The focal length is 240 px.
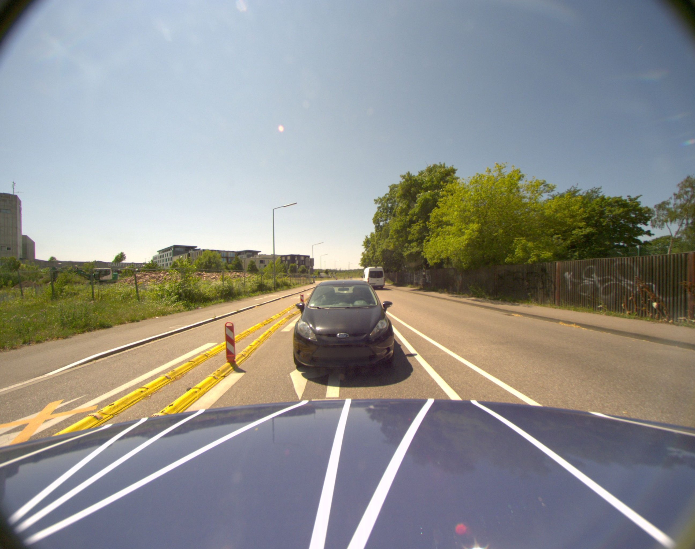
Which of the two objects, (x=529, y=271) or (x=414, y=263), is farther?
(x=414, y=263)

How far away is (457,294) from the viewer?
1868 centimetres

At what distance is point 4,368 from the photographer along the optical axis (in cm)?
464

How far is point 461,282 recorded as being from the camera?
18.7m

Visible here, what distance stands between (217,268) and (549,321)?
69305 mm

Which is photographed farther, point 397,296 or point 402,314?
point 397,296

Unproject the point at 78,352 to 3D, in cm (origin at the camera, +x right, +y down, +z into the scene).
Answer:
(-616, 172, 556)

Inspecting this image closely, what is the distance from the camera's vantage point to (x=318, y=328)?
12.4ft

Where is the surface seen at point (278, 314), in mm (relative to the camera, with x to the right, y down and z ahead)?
(-3213, 1681, 11084)

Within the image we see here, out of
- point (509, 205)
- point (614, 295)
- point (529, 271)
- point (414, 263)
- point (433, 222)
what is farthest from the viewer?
point (414, 263)

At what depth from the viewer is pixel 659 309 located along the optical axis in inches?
280

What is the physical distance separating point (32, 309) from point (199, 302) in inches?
298

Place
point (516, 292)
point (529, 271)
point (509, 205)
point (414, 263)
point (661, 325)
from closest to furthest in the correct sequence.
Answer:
point (661, 325), point (529, 271), point (516, 292), point (509, 205), point (414, 263)

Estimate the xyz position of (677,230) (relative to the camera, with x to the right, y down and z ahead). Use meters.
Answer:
(63.17, -8.87, 46.92)

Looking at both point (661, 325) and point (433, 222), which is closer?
point (661, 325)

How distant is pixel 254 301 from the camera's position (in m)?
16.4

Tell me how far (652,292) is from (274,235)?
24215 mm

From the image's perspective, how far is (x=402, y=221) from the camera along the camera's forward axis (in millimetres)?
24359

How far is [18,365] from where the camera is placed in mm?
4822

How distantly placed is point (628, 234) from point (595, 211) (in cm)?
627

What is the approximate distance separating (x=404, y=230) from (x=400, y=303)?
37.3ft

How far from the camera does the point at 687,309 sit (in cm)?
694

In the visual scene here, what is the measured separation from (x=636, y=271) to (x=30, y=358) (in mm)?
16662
